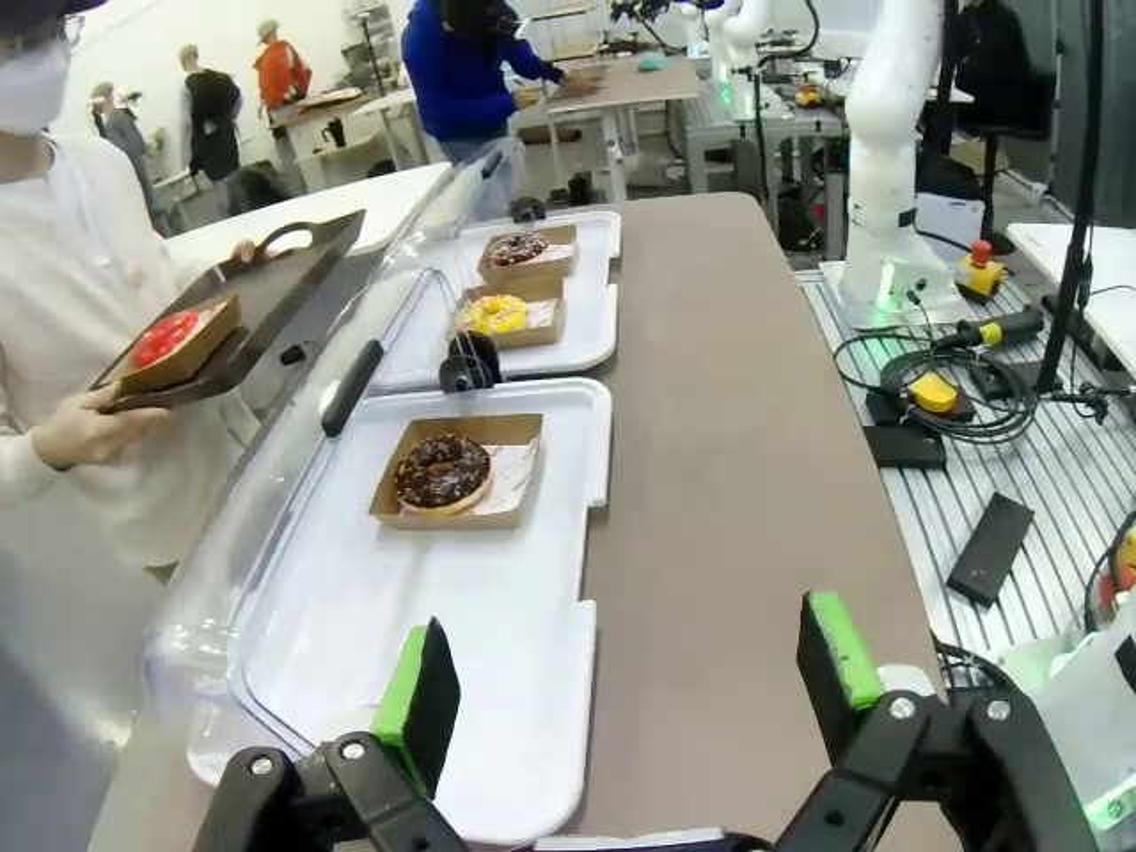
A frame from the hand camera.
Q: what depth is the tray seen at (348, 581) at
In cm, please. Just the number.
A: 53.2
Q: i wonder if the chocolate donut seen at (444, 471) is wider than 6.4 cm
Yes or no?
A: yes
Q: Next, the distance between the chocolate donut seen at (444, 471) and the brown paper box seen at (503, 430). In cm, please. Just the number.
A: 8.1
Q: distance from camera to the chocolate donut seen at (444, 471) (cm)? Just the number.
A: 57.5
